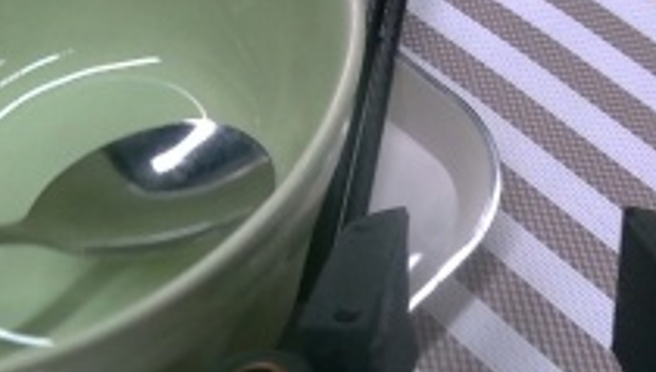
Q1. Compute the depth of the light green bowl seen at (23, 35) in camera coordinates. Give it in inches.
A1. 6.9 in

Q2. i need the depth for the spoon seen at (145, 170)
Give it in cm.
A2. 15.3 cm

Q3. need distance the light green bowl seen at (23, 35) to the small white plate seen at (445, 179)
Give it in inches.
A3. 4.1 in

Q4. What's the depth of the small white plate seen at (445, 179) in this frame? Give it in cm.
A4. 17.4 cm

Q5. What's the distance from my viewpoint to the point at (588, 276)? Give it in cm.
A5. 15.9 cm

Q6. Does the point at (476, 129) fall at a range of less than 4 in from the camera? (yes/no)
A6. no

